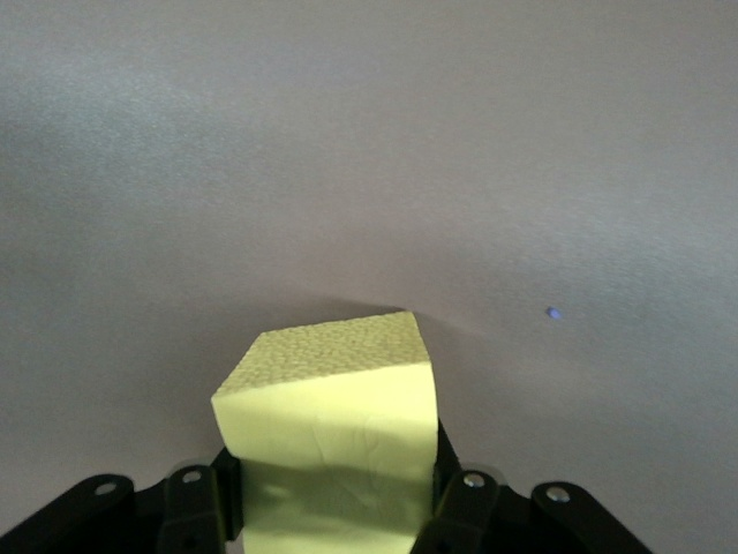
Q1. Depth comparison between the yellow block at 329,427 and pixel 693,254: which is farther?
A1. pixel 693,254

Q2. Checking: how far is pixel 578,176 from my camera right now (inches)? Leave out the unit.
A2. 7

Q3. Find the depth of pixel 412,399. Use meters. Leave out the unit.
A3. 0.12

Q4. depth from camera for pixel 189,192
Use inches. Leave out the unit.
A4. 7

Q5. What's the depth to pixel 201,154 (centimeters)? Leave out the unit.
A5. 17

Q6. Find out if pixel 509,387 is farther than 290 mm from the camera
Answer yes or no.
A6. No

